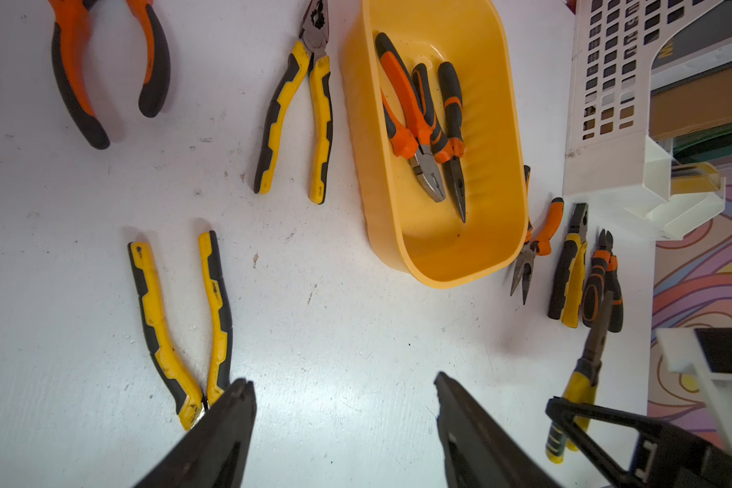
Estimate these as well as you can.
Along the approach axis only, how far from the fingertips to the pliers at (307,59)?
about 202 mm
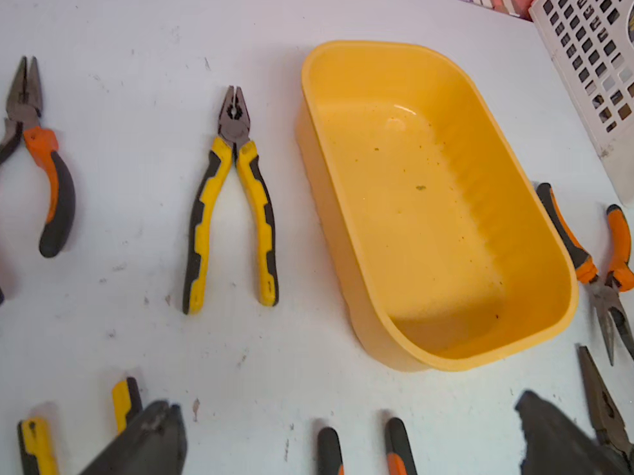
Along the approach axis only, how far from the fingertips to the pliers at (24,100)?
about 229 mm
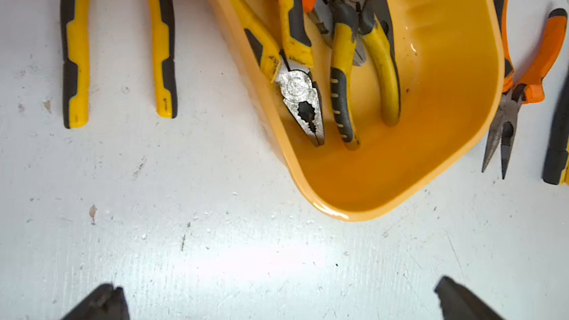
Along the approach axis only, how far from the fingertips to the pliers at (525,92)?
about 219 mm
